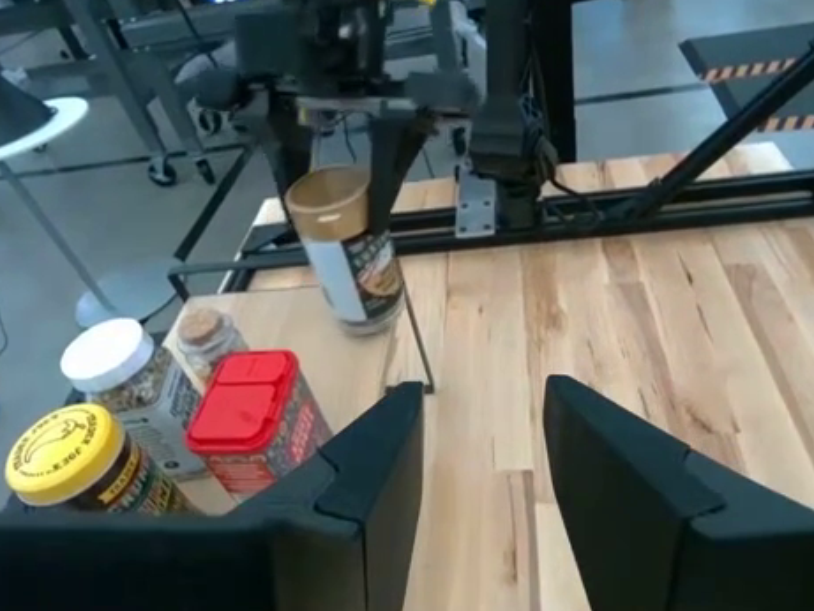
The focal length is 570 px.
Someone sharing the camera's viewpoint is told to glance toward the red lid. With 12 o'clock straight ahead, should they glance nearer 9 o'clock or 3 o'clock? 9 o'clock
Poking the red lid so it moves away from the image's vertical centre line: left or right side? right
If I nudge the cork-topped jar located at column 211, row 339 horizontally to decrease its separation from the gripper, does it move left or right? right
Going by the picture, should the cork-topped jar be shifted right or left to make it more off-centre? left
